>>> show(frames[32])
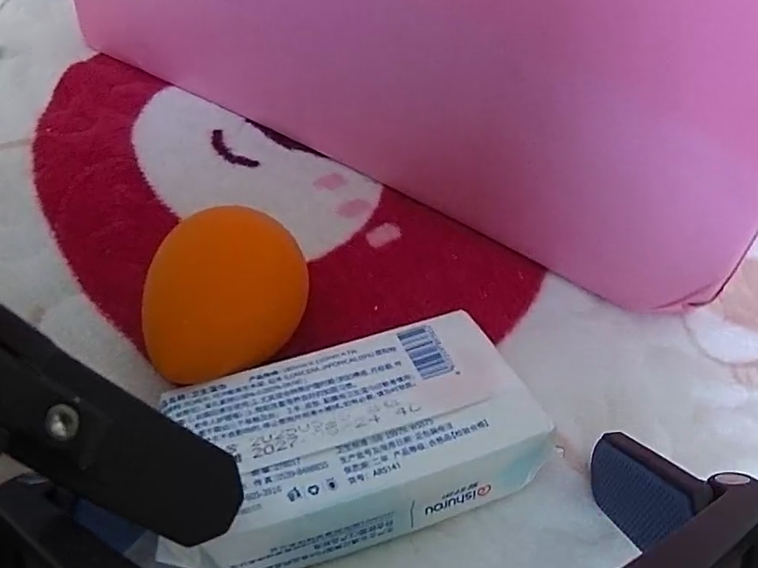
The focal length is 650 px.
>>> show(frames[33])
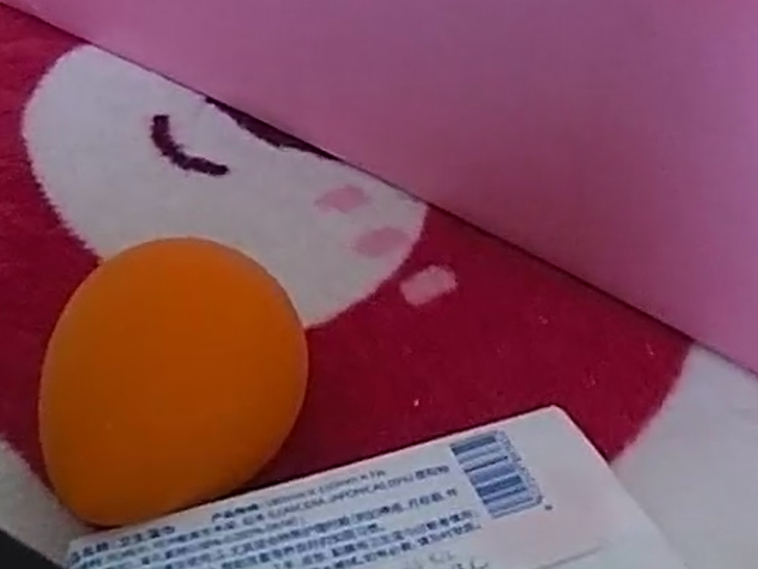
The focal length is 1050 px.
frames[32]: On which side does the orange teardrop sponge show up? left
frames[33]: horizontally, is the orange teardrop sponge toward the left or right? left
